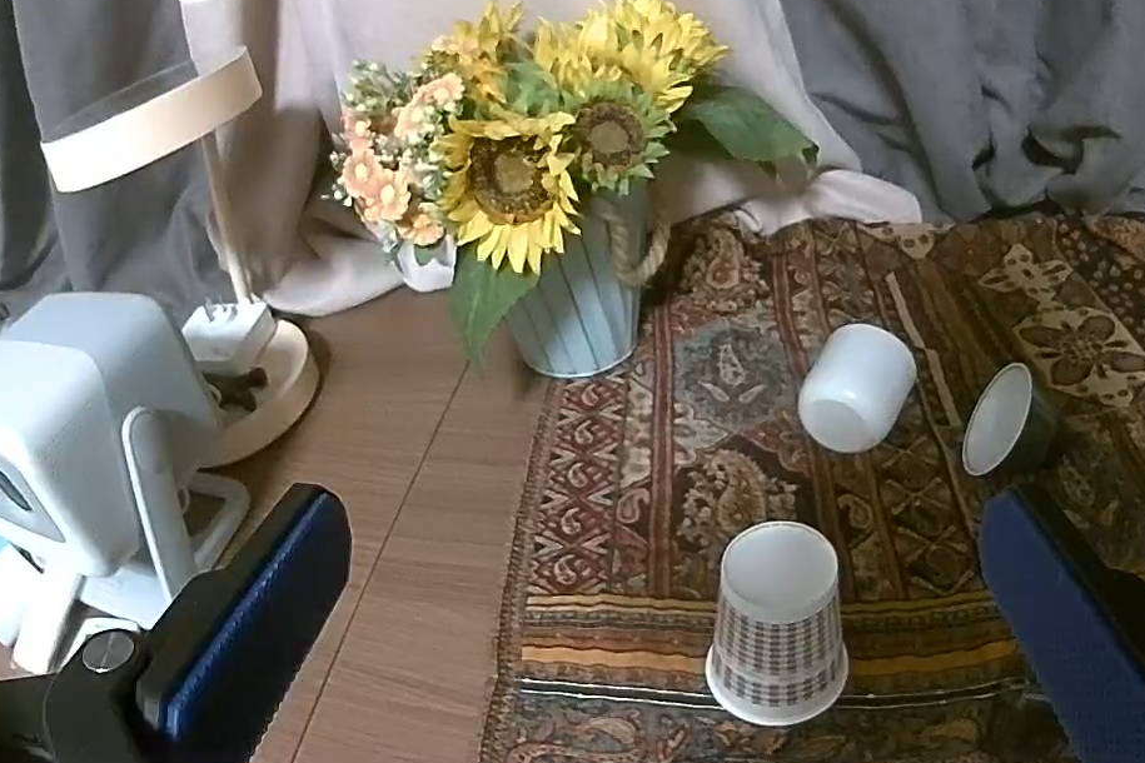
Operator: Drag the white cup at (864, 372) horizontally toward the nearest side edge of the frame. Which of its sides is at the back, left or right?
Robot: left
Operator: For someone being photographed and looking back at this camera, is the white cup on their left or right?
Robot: left
